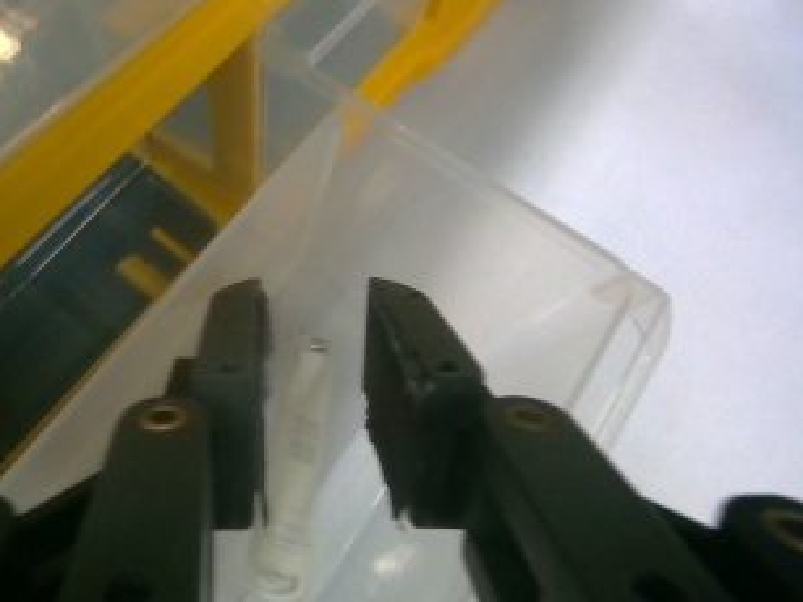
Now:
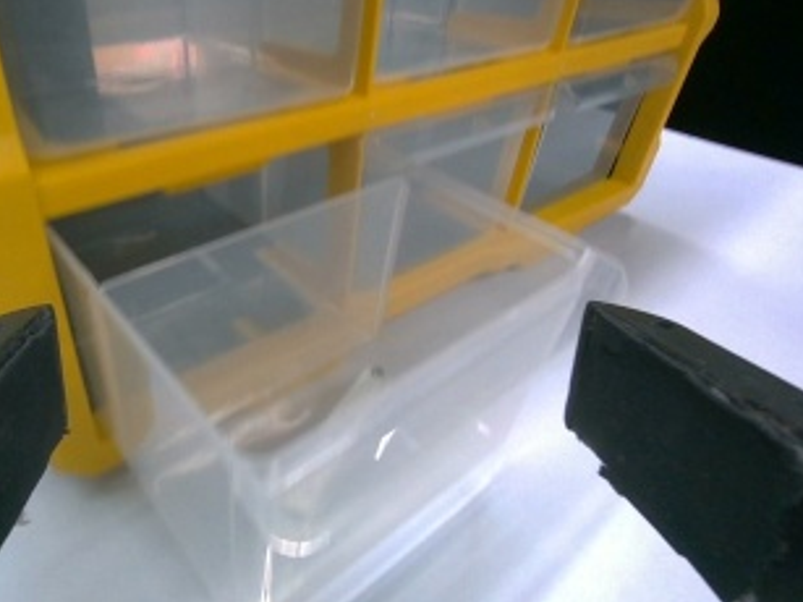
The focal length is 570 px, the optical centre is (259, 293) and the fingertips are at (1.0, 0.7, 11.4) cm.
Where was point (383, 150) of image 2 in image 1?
[284, 51]
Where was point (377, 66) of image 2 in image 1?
out of view
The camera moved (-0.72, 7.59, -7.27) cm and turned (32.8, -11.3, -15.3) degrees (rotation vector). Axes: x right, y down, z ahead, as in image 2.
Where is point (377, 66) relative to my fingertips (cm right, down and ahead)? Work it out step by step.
Same point in image 1: out of view, so can't triangulate
Estimated depth ≈ 20.4 cm
Right of the camera = (x − centre x) × depth ÷ focal length = (377 − 259) × 20.4 ÷ 570 = 4.2 cm
Down from the camera = (y − centre y) × depth ÷ focal length = (66 − 293) × 20.4 ÷ 570 = -8.1 cm
Offset = (right, down, depth) − fingertips = (4.2, -8.1, 20.4) − (1.0, 0.7, 11.4) = (3.2, -8.8, 9.0) cm
If I closed now, would that point be between the fingertips? no
